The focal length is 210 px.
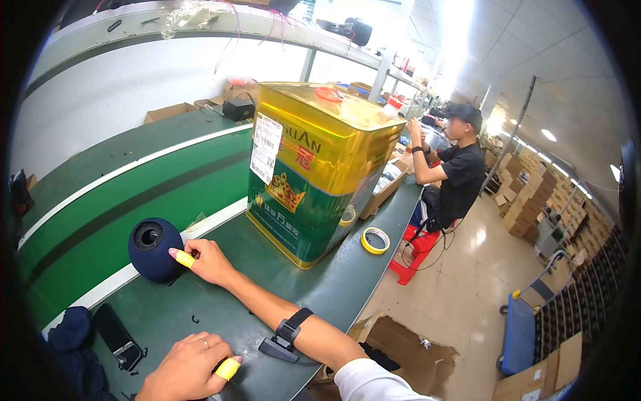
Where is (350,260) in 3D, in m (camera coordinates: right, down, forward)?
(0.080, 0.159, 0.524)

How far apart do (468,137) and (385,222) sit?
0.76 metres

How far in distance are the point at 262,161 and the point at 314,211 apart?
14.4 centimetres

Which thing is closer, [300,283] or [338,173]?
[338,173]

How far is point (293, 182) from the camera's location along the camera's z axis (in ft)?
1.16

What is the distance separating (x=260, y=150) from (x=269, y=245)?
0.789 ft

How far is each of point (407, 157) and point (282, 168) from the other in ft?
3.57

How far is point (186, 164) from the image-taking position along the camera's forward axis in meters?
0.61

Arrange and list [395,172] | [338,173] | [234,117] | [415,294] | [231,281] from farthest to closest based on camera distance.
1. [415,294]
2. [234,117]
3. [395,172]
4. [231,281]
5. [338,173]

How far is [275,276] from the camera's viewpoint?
0.45 meters

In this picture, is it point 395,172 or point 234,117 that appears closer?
point 395,172

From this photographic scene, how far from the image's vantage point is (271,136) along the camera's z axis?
34.6 cm

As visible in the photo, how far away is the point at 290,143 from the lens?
323 mm

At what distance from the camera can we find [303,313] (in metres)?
0.33

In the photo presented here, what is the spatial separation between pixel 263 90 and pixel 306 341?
1.447 feet

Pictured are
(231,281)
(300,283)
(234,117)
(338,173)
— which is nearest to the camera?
(338,173)

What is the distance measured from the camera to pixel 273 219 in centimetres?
43.7

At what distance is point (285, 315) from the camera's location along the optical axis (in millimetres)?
312

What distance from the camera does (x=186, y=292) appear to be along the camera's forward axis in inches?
13.16

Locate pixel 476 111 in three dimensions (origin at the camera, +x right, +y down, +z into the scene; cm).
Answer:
(89.8, -50.5, 84.4)

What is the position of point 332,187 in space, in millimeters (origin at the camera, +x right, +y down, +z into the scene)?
(19, -21, 318)

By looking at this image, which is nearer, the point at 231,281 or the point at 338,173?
the point at 338,173

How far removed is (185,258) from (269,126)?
0.30 m
